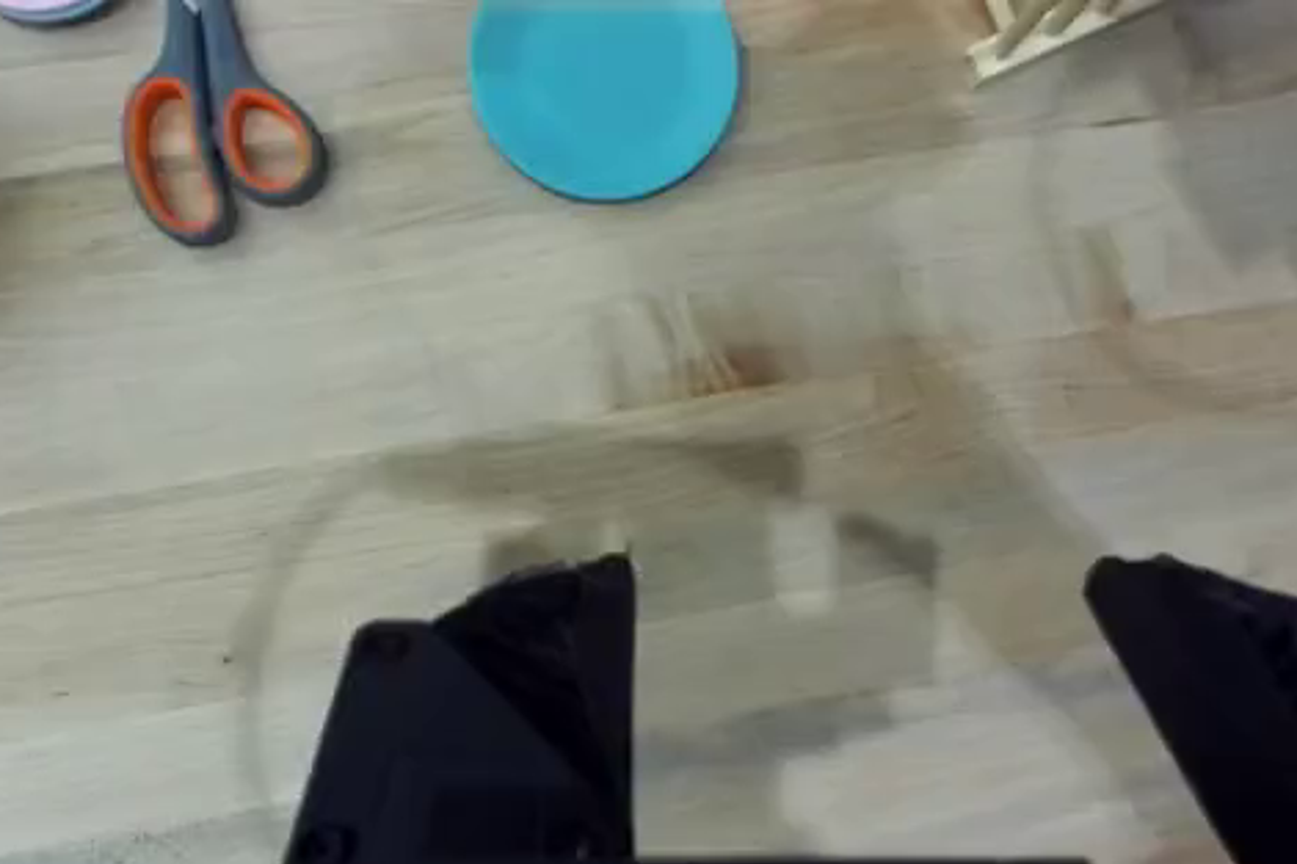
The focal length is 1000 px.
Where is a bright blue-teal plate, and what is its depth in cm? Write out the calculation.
Pixel: (602, 73)
Edge pixels: (476, 100), (735, 100)
Span in pixels = 735 - 476 = 259 px
Actual span ~ 11.0 cm
Distance from the camera = focal length * actual span / span in pixels = 1000 * 11.0 / 259 = 42.5 cm
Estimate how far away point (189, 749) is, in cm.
41.7
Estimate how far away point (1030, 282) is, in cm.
44.5
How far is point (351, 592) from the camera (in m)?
0.423
